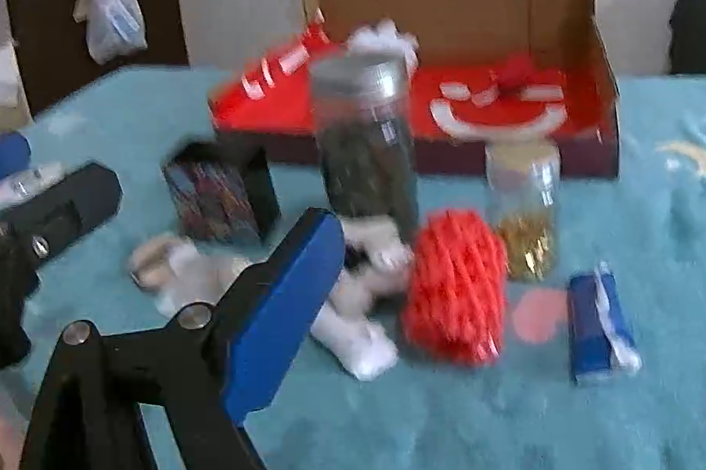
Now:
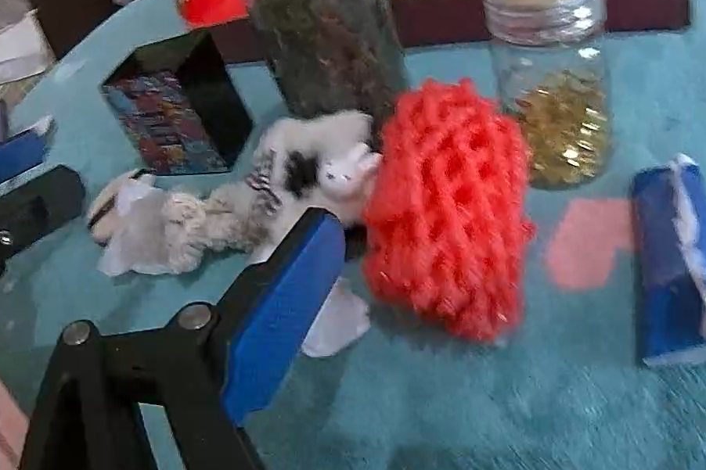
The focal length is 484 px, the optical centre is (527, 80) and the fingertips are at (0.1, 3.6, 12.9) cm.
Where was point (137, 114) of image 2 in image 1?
[192, 192]
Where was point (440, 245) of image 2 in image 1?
[462, 304]
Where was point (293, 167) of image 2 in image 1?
[346, 251]
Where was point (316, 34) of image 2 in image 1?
[368, 163]
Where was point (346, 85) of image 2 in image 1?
[383, 198]
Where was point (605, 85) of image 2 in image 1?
[554, 218]
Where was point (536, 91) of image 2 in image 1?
[512, 219]
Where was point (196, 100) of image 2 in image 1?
[250, 192]
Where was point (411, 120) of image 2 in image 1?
[442, 231]
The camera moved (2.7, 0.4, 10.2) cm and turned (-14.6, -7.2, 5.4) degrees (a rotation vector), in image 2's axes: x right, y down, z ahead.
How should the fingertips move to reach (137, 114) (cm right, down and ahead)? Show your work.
In image 1: (192, 192)
Lens distortion: too large to triangulate
Depth ≈ 19.7 cm
Right of the camera ≈ -21.0 cm
Down from the camera ≈ 1.8 cm
From the fingertips = (right, down, depth) − fingertips = (-21.0, 1.8, 19.7) − (0.1, 3.6, 12.9) = (-21.1, -1.8, 6.8) cm
Between the fingers? no
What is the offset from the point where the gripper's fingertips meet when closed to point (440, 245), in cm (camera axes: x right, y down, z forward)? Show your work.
In image 1: (462, 304)
Lens distortion: noticeable, but triangulation still works here
Without the rotation = (462, 304) rotated by (14.6, 7.2, -5.4) degrees = (540, 168)
Shift in x = 540 − 440 = 100 px
Pixels from centre = 540 − 527 = 13 px
Depth = (focal length × move right − pixels from centre × move ahead) ÷ shift = (484 × 2.7 − 13 × 10.2) ÷ 100 = (1306.8 − 132.6) ÷ 100 = 1174.2 ÷ 100 = 11.7 cm
Right of the camera ≈ -2.3 cm
Down from the camera ≈ 4.2 cm
From the fingertips = (right, down, depth) − fingertips = (-2.3, 4.2, 11.7) − (0.1, 3.6, 12.9) = (-2.4, 0.6, -1.2) cm
Between the fingers? maybe
